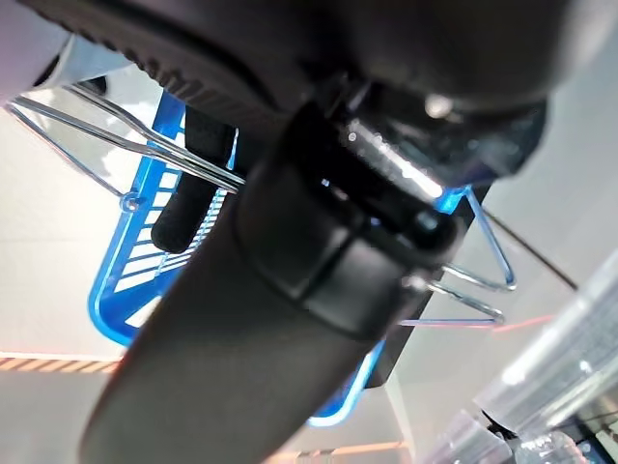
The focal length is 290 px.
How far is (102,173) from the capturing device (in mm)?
555

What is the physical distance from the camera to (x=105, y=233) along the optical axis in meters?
0.642

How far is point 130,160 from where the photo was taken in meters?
0.546

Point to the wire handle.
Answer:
[155,156]
